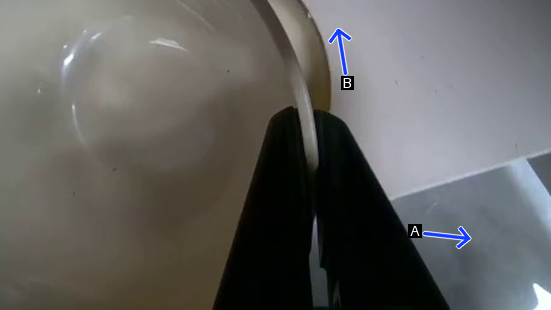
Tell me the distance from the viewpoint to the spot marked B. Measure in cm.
17.3
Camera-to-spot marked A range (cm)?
54.7
